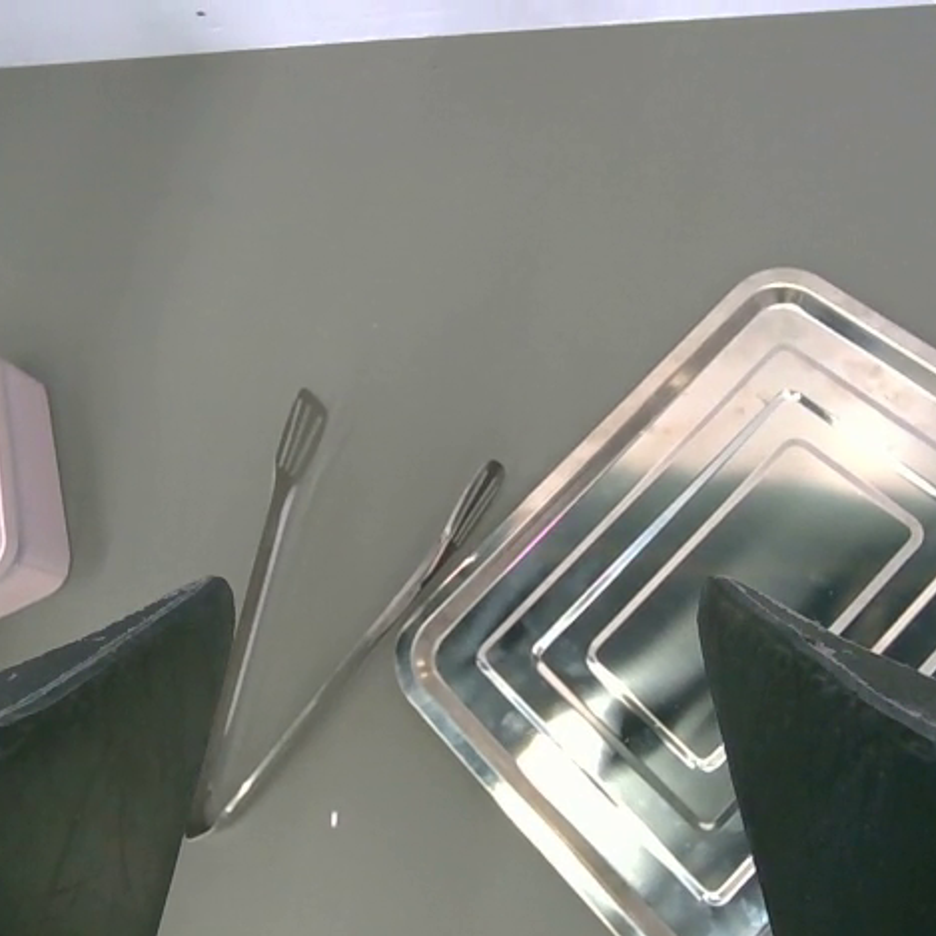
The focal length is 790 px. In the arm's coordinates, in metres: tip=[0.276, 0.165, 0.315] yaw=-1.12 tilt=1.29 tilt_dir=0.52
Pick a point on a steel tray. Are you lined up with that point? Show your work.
Steel tray: pixel (805, 454)
Spot straight below the gripper: (598, 741)
Offset right in the image ≈ 0.126 m
Offset up in the image ≈ 0.153 m
Image right, in the arm's axes = (cos(yaw), sin(yaw)) = (cos(-1.12), sin(-1.12)) = (0.436, -0.900)
Image up, in the arm's axes = (-sin(yaw), cos(yaw)) = (0.900, 0.436)
Move = offset right × image right + offset up × image up = 0.126 × (0.436, -0.900) + 0.153 × (0.900, 0.436) = (0.193, -0.047) m
Goal = tip + move = (0.276, 0.165) + (0.193, -0.047) = (0.469, 0.118) m
Distance to move = √(0.193² + (-0.047)²) = 0.199 m
Lined up (within 0.02 m)? 0.199 ≥ 0.02, so no
